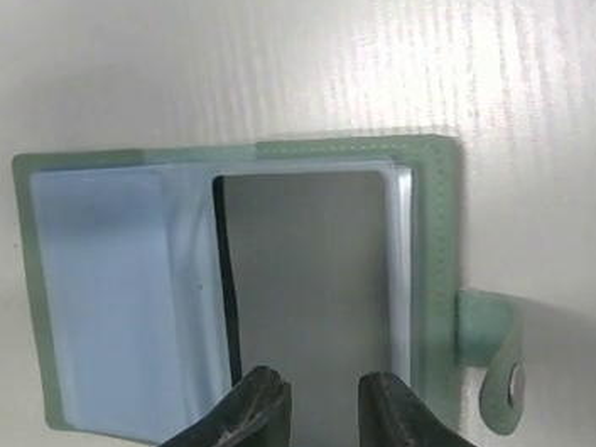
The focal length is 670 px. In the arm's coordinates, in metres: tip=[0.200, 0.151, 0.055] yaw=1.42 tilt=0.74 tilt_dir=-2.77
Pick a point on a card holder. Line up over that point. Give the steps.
Card holder: at (110, 296)
Where the gripper would land: (387, 332)
Gap right in the image ≈ -0.101 m
Gap up in the image ≈ -0.001 m
Image right, in the arm's axes = (cos(yaw), sin(yaw)) = (cos(1.42), sin(1.42)) = (0.150, 0.989)
Image up, in the arm's axes = (-sin(yaw), cos(yaw)) = (-0.989, 0.150)
Move = gap right · image right + gap up · image up = -0.101 · (0.150, 0.989) + (-0.001) · (-0.989, 0.150) = (-0.014, -0.100) m
Goal = tip + move = (0.200, 0.151) + (-0.014, -0.100) = (0.186, 0.051) m
Distance to move = √((-0.014)² + (-0.100)²) = 0.101 m
Lined up before the move (within 0.02 m)? 0.101 ≥ 0.02, so no
